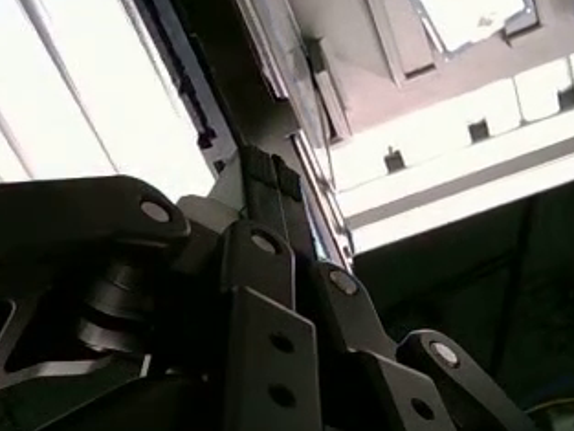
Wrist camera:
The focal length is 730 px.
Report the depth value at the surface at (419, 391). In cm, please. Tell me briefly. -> From where the picture was taken, the surface at (419, 391) is about 10.1 cm away.
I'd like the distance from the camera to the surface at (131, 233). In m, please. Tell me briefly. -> The distance from the camera to the surface at (131, 233) is 0.105 m.
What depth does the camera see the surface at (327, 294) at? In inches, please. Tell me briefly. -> In this image, the depth of the surface at (327, 294) is roughly 4.7 in.
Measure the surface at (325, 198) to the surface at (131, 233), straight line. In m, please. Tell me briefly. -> As the crow flies, the surface at (325, 198) to the surface at (131, 233) is 0.083 m.
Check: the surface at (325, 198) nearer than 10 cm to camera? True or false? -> False.
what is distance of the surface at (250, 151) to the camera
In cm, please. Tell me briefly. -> Along the camera's viewing axis, the surface at (250, 151) is 15.6 cm out.
